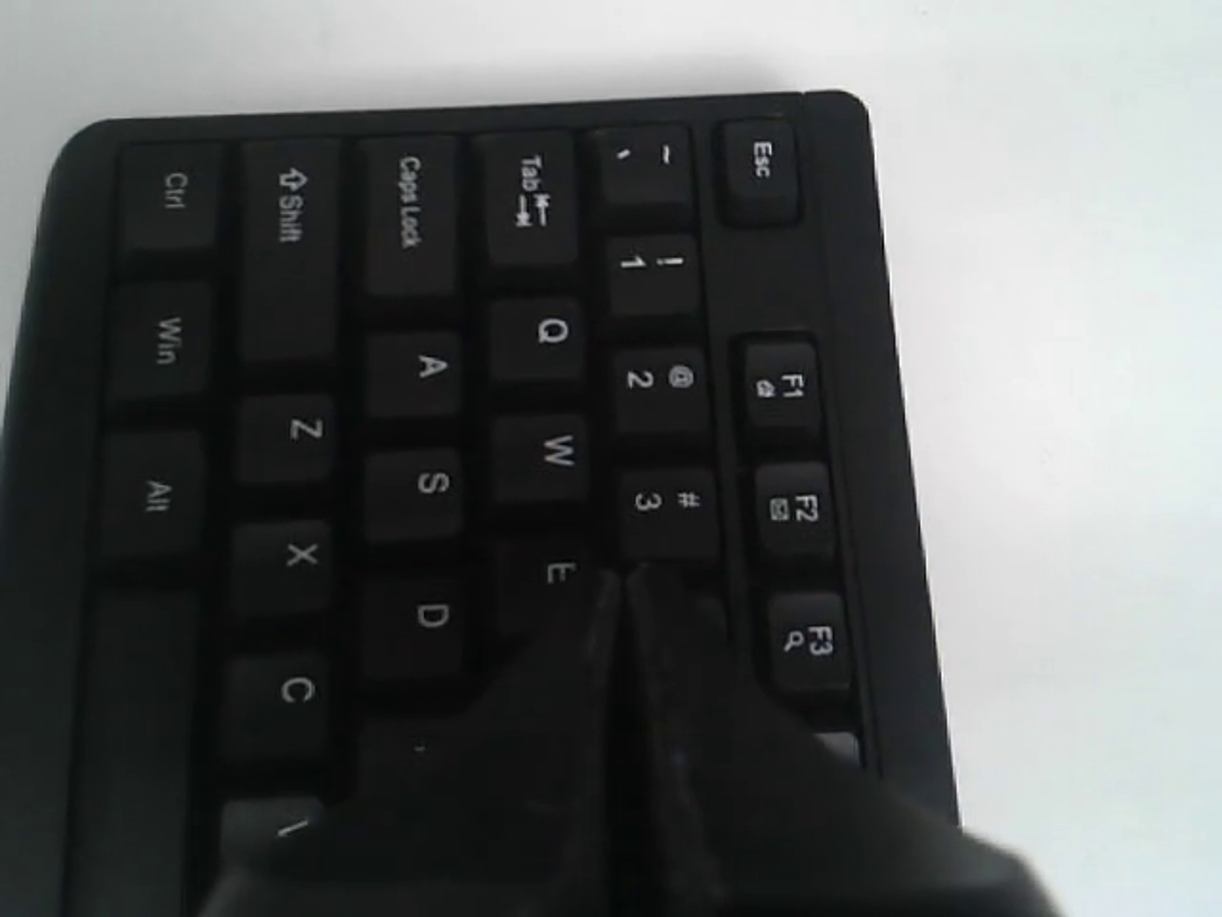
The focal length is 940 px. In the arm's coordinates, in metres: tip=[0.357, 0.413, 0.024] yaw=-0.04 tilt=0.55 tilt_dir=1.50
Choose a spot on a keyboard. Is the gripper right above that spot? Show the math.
Keyboard: pixel (367, 377)
Going straight down, the gripper lands at: (615, 675)
Offset right in the picture ≈ -0.039 m
Offset up in the picture ≈ 0.043 m
Picture right, in the arm's axes = (cos(yaw), sin(yaw)) = (cos(-0.04), sin(-0.04)) = (0.999, -0.040)
Picture up, in the arm's axes = (-sin(yaw), cos(yaw)) = (0.040, 0.999)
Move = offset right × picture right + offset up × picture up = -0.039 × (0.999, -0.040) + 0.043 × (0.040, 0.999) = (-0.037, 0.045) m
Goal = tip + move = (0.357, 0.413) + (-0.037, 0.045) = (0.320, 0.458) m
Length of the move = √((-0.037)² + 0.045²) = 0.058 m
Lined up (within 0.02 m)? 0.058 ≥ 0.02, so no
